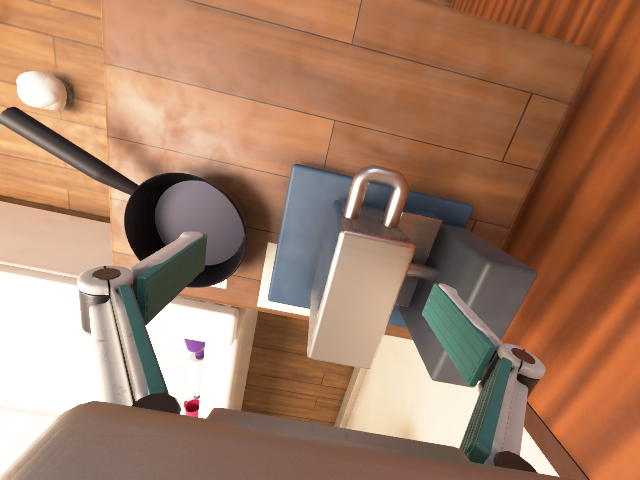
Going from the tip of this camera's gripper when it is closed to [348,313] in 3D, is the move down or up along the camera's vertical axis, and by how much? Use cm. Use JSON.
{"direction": "down", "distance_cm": 4.5}

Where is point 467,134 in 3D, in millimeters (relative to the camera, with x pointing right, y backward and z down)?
(184, -332, -131)

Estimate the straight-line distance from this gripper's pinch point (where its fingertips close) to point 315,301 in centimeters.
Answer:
12.8

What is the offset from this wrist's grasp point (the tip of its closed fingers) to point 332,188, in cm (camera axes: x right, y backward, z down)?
(1.6, -16.3, -8.7)

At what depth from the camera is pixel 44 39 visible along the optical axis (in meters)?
1.028

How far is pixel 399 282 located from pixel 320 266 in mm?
109

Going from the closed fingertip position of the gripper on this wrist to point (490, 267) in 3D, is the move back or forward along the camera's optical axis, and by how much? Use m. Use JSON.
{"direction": "forward", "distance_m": 0.059}

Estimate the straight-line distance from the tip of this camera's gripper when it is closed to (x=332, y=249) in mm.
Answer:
72

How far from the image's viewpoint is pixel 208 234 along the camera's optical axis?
0.373 m

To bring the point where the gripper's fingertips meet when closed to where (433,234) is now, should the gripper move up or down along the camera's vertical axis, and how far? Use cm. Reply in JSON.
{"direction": "up", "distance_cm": 2.9}

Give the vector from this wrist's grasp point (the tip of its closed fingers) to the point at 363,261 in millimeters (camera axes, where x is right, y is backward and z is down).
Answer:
(37, -57, -4)

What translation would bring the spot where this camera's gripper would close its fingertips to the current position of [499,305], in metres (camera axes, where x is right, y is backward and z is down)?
(0.163, -0.071, 0.037)

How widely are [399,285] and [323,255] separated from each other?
102 millimetres

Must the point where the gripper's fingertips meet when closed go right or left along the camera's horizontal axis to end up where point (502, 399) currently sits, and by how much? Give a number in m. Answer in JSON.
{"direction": "right", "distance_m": 0.061}

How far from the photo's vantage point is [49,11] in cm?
99.8

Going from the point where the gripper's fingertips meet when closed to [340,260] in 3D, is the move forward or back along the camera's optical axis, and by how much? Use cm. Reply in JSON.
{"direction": "forward", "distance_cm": 5.6}

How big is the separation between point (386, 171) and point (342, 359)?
0.610 feet

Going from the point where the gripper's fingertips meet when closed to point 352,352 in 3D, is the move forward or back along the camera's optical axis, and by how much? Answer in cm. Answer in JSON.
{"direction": "forward", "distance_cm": 9.0}

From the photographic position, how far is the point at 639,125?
313mm

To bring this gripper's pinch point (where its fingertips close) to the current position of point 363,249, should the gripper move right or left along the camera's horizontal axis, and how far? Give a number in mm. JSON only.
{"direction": "right", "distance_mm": 36}
